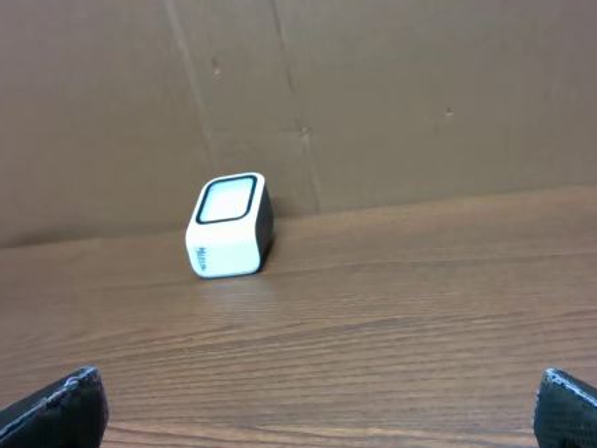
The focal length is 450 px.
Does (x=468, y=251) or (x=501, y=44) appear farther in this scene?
(x=501, y=44)

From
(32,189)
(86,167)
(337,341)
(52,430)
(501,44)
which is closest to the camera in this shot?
(52,430)

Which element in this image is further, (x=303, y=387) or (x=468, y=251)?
(x=468, y=251)

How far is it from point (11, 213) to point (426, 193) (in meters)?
0.730

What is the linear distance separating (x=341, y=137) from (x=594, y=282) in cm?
34.4

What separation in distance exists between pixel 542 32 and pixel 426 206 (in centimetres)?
24.2

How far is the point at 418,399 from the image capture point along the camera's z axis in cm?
31.1

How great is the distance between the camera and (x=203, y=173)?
26.66 inches

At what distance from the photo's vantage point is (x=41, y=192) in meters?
0.780

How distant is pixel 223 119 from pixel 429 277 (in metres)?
0.361

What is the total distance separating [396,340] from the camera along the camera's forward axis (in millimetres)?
372

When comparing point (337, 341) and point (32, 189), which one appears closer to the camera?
point (337, 341)

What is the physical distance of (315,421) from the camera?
315mm

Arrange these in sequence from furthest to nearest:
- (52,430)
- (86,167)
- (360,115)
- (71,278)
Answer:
(86,167), (71,278), (360,115), (52,430)

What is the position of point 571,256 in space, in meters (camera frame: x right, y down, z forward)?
(0.266, 0.032, 0.417)

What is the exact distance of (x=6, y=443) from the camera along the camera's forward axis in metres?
0.067

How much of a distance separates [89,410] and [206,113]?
1.907 feet

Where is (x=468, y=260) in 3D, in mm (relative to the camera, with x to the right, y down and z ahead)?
(178, 38, 454)

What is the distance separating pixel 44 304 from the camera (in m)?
0.591

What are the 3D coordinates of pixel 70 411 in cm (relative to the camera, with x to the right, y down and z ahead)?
(-4.2, 3.5, 8.4)

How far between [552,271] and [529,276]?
0.022 meters

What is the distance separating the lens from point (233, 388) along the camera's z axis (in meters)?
0.366

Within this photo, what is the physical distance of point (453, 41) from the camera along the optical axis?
1.682 ft
